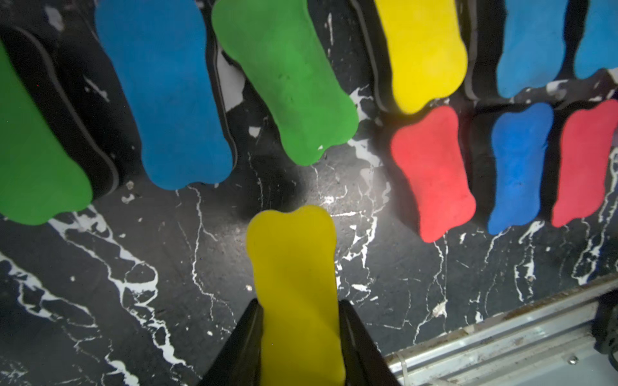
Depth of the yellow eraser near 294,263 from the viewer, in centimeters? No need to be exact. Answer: 9 centimeters.
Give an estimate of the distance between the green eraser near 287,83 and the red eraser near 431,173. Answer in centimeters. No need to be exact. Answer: 9 centimeters.
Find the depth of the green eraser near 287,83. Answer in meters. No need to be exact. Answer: 0.09 meters.
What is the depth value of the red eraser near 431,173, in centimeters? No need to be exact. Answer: 12 centimeters.
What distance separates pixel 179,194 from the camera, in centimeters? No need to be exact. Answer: 12 centimeters.
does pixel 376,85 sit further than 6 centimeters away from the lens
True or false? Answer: True.
